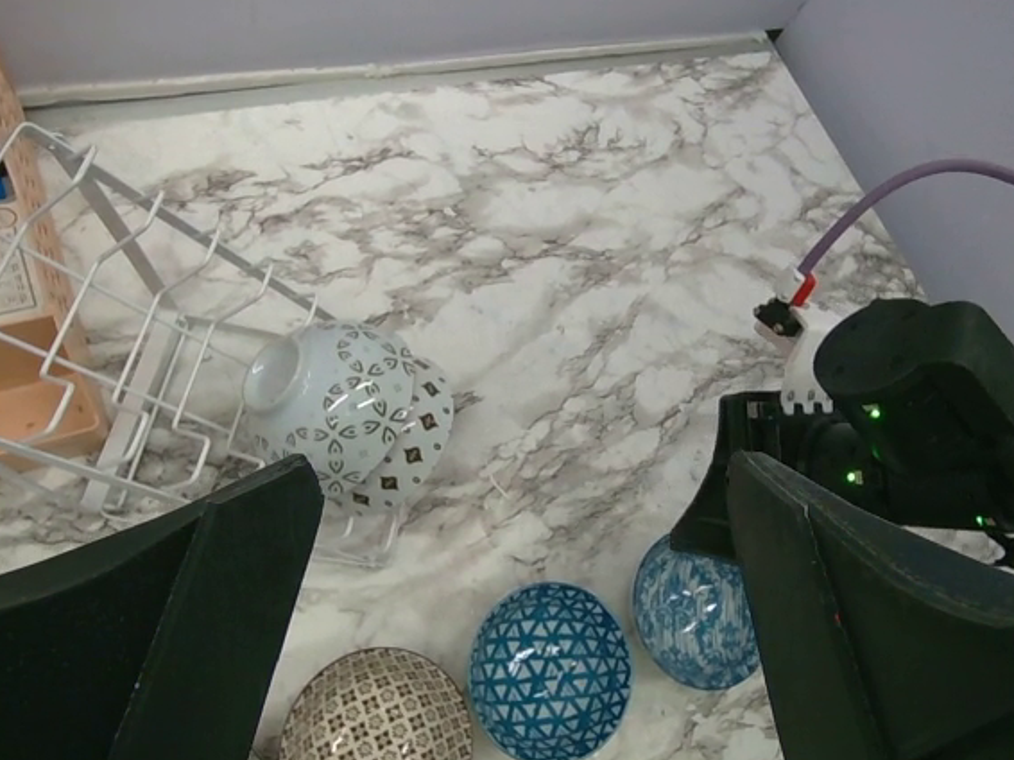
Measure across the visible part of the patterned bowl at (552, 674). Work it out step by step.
True size ~ 11.0 cm
Edge pixels: (470, 674), (631, 674)
Size in pixels = 631 - 470 = 161 px
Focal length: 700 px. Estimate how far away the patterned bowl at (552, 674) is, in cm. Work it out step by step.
Distance from the camera = focal length * true size / size in pixels = 700 * 11.0 / 161 = 47.8 cm
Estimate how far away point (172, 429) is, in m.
0.506
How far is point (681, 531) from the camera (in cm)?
45.8
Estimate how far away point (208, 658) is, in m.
0.105
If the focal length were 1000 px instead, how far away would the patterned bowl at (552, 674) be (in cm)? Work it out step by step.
Distance from the camera = focal length * true size / size in pixels = 1000 * 11.0 / 161 = 68.3 cm
